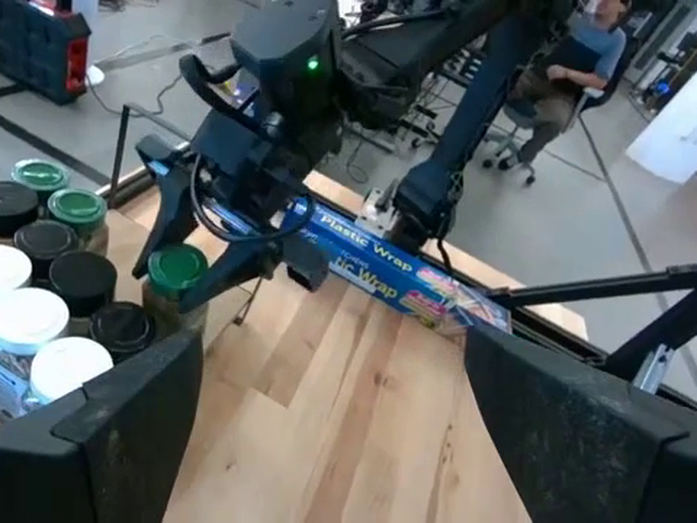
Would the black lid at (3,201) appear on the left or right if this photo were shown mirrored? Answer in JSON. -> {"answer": "right"}
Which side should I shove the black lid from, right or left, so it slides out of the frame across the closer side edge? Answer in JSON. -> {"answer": "right"}
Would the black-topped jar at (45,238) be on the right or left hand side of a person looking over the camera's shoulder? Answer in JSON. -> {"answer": "left"}
